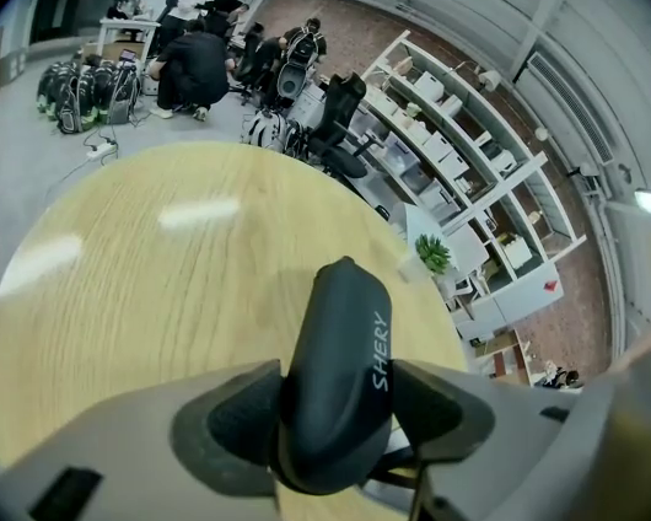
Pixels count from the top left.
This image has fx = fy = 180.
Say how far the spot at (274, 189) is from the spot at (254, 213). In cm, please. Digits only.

5.9

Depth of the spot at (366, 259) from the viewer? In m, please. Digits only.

0.263

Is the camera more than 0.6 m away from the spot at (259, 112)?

Yes

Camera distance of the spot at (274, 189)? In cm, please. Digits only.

22.8

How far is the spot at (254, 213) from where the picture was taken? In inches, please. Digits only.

7.3

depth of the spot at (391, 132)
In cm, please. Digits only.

168.0

